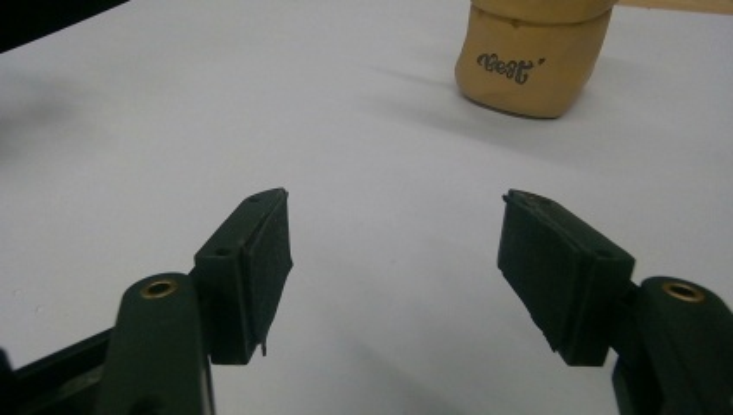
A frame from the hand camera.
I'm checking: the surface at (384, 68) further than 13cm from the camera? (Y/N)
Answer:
Y
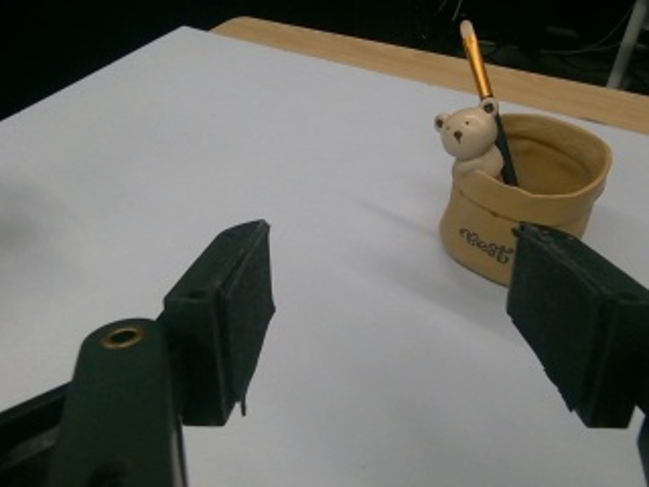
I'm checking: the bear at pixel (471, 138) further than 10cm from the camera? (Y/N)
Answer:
Y
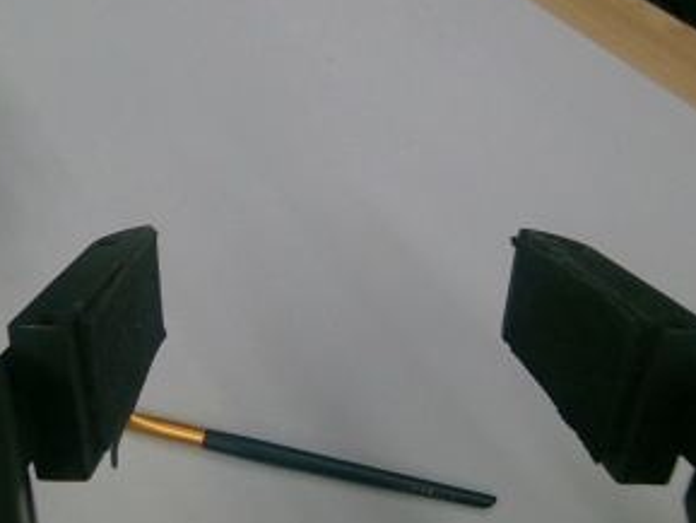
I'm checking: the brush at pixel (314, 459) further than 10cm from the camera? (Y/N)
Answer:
Y
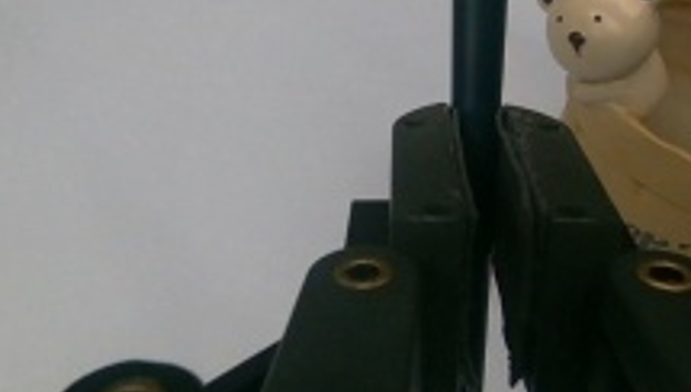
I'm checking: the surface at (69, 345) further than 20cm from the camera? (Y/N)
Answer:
Y
